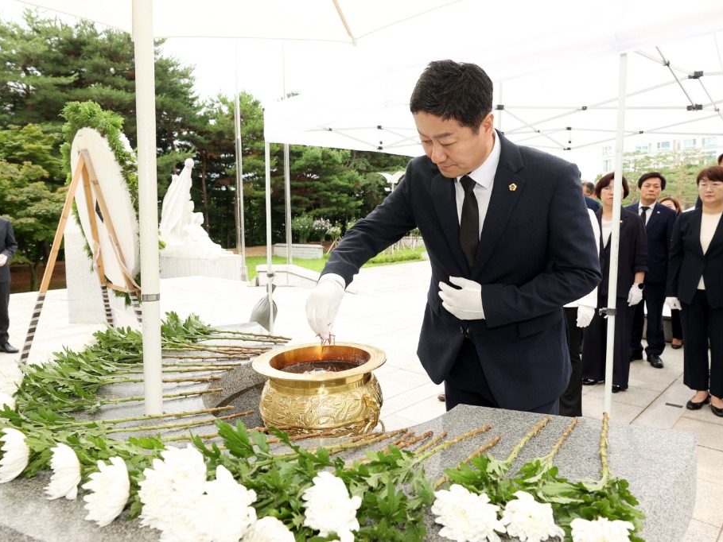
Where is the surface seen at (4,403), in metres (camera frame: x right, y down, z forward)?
(-1.03, 0.38, 1.45)

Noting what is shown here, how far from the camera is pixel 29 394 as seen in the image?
5.49ft

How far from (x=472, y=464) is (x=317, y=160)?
2562 centimetres

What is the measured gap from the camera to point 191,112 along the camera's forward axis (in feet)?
76.5

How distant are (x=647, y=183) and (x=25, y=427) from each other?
18.7 feet

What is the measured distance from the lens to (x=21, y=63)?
61.0 feet

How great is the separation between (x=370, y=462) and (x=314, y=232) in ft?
84.5

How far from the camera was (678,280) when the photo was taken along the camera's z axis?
426cm

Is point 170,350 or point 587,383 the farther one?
point 587,383

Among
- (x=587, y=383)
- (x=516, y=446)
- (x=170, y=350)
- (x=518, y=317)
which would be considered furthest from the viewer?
(x=587, y=383)

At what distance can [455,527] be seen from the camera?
2.90ft

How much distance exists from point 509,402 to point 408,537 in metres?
0.85

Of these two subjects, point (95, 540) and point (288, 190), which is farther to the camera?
point (288, 190)

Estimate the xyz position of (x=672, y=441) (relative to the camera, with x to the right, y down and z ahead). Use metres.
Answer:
(0.82, 0.45, 1.30)

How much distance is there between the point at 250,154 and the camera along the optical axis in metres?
26.4

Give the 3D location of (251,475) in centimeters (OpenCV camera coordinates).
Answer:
(-23, 42, 103)

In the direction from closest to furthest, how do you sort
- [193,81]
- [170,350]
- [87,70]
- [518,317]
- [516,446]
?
[516,446] < [518,317] < [170,350] < [87,70] < [193,81]

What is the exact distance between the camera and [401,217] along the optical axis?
185 cm

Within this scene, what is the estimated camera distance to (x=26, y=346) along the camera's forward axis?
2036mm

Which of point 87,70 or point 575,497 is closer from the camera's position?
point 575,497

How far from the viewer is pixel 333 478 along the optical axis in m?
0.89

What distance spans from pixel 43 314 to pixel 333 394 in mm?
8979

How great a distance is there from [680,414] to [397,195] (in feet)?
11.7
